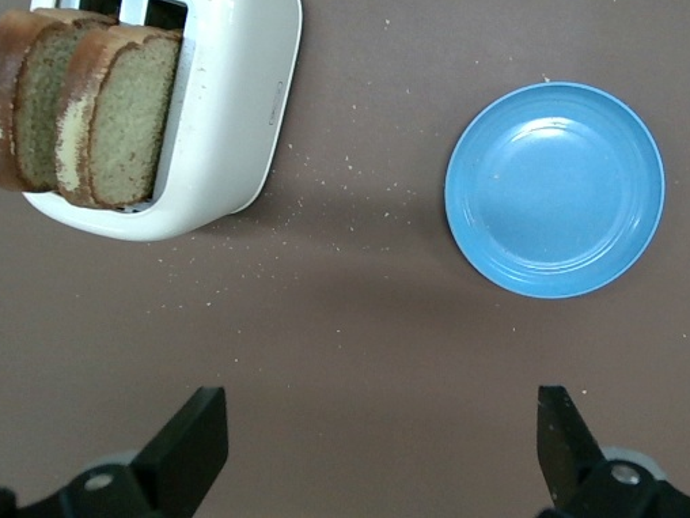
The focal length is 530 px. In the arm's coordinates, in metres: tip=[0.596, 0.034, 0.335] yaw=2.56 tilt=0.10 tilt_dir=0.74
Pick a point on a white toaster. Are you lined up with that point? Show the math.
White toaster: pixel (238, 15)
Where the gripper would land: (414, 198)
Gap right in the image ≈ -0.104 m
Gap up in the image ≈ 0.147 m
Image right, in the arm's axes = (cos(yaw), sin(yaw)) = (cos(2.56), sin(2.56)) = (-0.836, 0.549)
Image up, in the arm's axes = (-sin(yaw), cos(yaw)) = (-0.549, -0.836)
Move = gap right · image right + gap up · image up = -0.104 · (-0.836, 0.549) + 0.147 · (-0.549, -0.836) = (0.006, -0.180) m
New position = tip + move = (0.596, 0.034) + (0.006, -0.180) = (0.602, -0.146) m
Length of the move = √(0.006² + (-0.180)²) = 0.180 m
Lined up (within 0.02 m)? 0.180 ≥ 0.02, so no
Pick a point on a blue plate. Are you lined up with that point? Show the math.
Blue plate: pixel (554, 191)
Where the gripper would land: (414, 198)
Gap right in the image ≈ 0.131 m
Gap up in the image ≈ 0.006 m
Image right, in the arm's axes = (cos(yaw), sin(yaw)) = (cos(2.56), sin(2.56)) = (-0.836, 0.549)
Image up, in the arm's axes = (-sin(yaw), cos(yaw)) = (-0.549, -0.836)
Move = gap right · image right + gap up · image up = 0.131 · (-0.836, 0.549) + 0.006 · (-0.549, -0.836) = (-0.113, 0.067) m
New position = tip + move = (0.596, 0.034) + (-0.113, 0.067) = (0.483, 0.101) m
Length of the move = √((-0.113)² + 0.067²) = 0.131 m
Lined up (within 0.02 m)? 0.131 ≥ 0.02, so no
